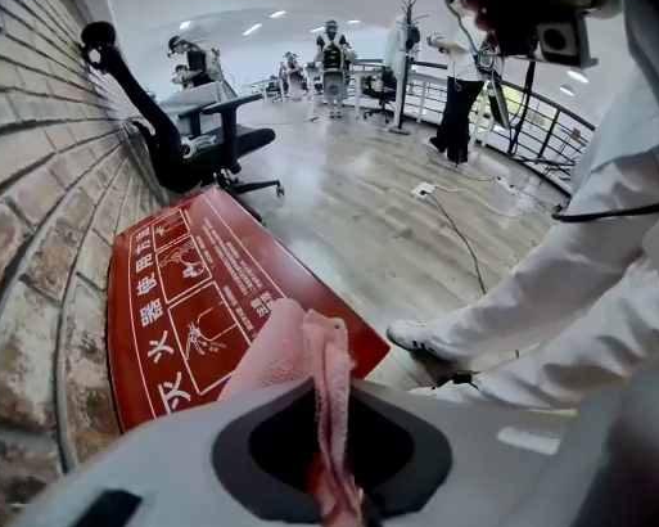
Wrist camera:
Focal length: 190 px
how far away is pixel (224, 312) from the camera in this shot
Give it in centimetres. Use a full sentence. Along the camera's viewing axis, pixel (224, 312) is 13.5 centimetres out.
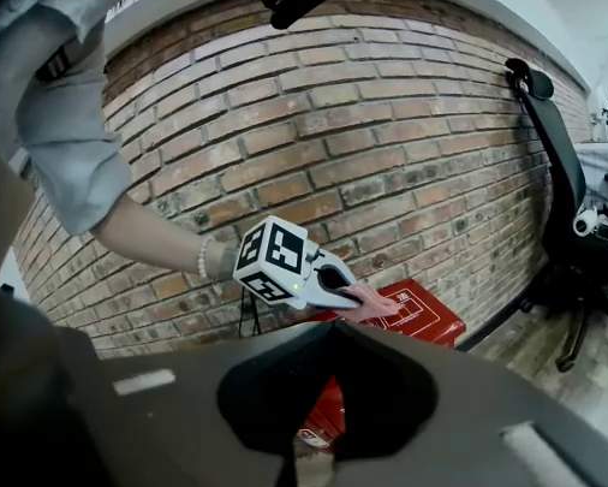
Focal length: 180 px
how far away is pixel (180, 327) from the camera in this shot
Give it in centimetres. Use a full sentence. Along the camera's viewing axis, pixel (180, 327) is 46.9 centimetres out.
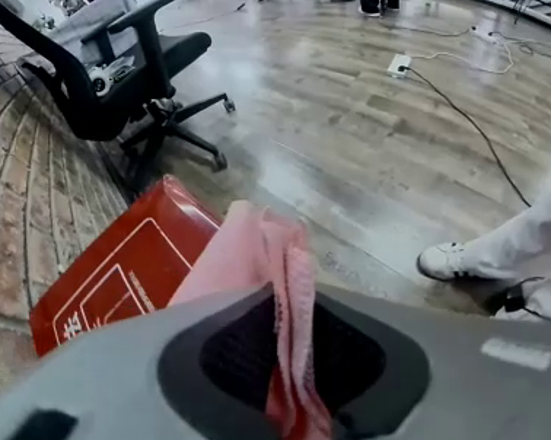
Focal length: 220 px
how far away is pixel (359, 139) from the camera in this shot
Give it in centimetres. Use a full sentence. Along the camera's viewing axis, pixel (359, 139) is 81.0 centimetres out.
